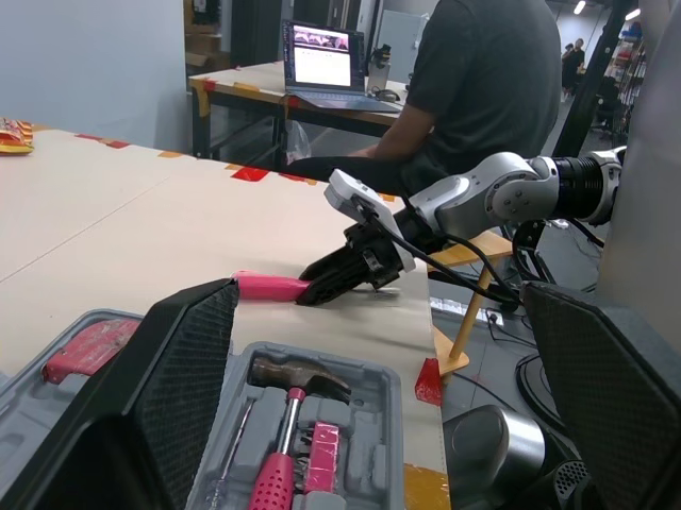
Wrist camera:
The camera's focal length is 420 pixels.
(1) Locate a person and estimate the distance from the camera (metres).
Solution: <478, 86>, 0.91 metres
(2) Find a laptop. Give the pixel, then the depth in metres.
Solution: <320, 64>, 1.48 metres
